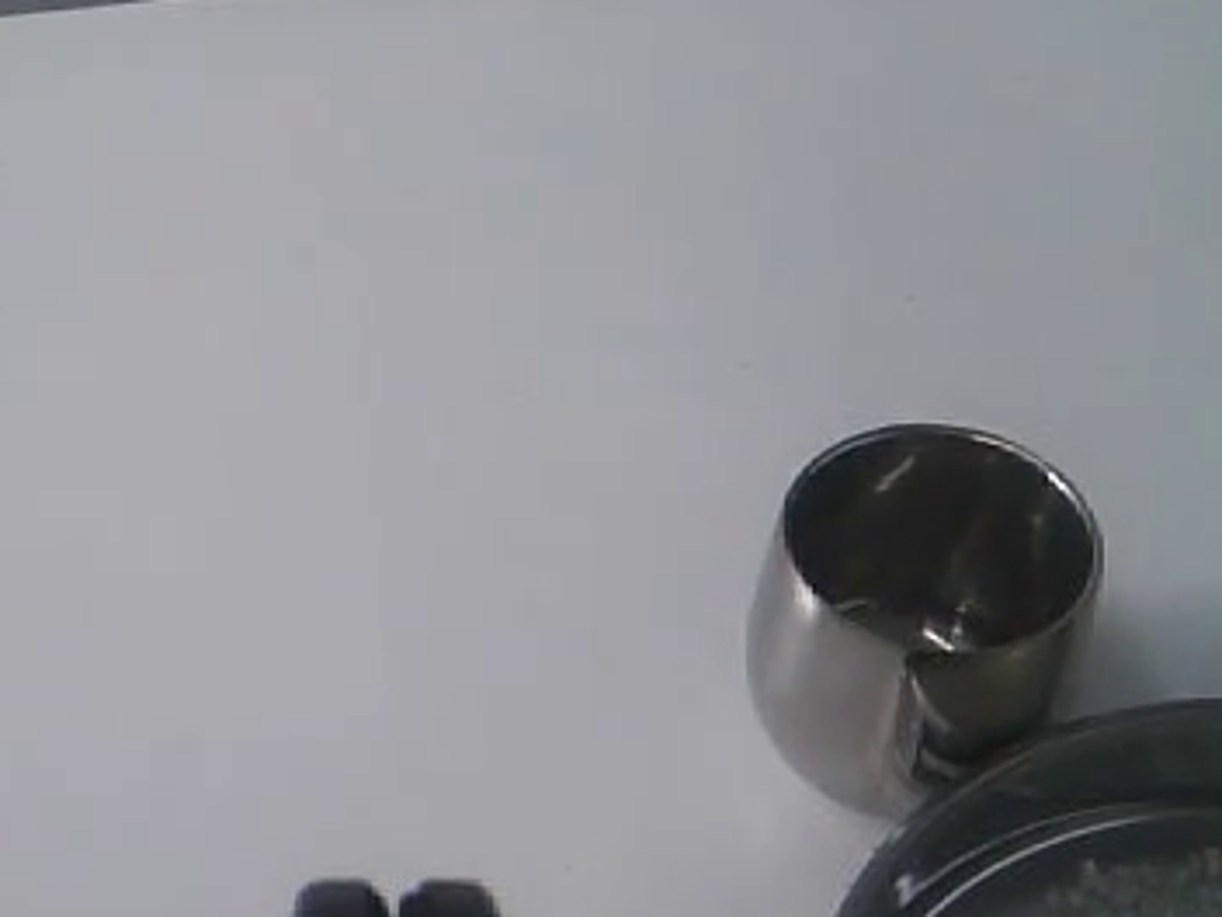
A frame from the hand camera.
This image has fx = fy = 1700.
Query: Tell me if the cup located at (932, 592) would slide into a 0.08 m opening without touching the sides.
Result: yes
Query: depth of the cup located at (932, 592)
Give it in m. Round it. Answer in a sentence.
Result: Along the camera's viewing axis, the cup located at (932, 592) is 0.42 m out.
